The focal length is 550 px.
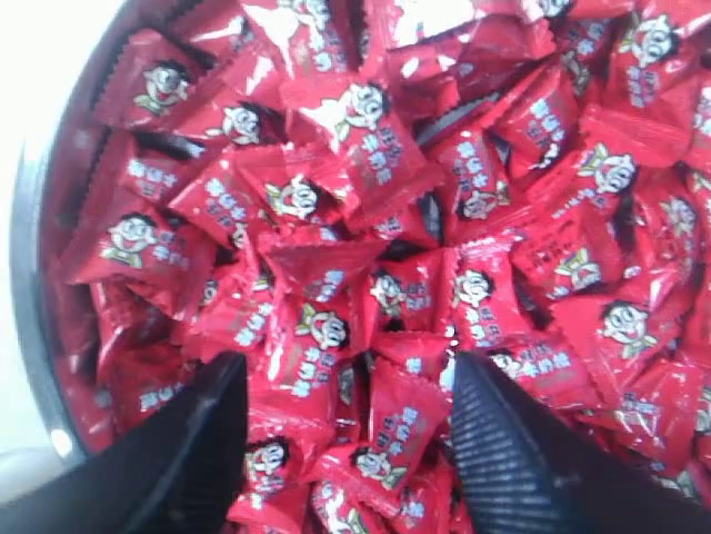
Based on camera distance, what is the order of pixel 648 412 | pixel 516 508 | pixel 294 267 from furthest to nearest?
pixel 648 412
pixel 294 267
pixel 516 508

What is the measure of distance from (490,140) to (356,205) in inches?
1.88

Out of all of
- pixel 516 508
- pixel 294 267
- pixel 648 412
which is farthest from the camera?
pixel 648 412

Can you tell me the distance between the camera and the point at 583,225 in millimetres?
155

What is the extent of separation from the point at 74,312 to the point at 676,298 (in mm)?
178

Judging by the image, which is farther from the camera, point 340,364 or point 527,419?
point 340,364

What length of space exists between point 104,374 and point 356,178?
98mm

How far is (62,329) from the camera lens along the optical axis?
0.528ft

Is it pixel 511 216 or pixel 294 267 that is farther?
pixel 511 216

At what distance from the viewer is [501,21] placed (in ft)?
0.457

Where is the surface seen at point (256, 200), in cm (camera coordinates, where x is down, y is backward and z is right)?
(-1.3, -16.6, -3.0)

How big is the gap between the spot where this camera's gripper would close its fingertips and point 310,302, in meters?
0.046

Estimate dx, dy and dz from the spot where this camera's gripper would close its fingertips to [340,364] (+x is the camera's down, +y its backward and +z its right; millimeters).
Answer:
(3, -39, -3)

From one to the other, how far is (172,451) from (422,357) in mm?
103

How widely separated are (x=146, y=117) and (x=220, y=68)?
2.6 cm

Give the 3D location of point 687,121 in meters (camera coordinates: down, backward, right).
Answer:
(-0.033, -0.148, 0.089)

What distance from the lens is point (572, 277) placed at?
159 mm

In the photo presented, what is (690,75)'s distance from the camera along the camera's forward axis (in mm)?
142

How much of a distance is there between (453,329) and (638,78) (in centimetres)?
8.7

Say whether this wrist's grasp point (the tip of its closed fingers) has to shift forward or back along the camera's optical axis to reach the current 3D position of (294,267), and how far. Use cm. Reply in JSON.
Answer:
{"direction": "forward", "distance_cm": 2.0}

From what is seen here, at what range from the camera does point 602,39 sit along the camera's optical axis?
0.153 m

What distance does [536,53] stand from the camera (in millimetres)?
144

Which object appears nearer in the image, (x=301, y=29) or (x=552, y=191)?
(x=301, y=29)

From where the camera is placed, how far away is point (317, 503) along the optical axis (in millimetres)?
177

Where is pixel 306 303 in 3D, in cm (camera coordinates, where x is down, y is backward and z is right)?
(1.8, -16.2, -1.4)

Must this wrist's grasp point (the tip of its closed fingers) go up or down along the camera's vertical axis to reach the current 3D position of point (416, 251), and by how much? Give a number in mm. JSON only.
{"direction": "up", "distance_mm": 29}

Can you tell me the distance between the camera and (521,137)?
15.9 centimetres
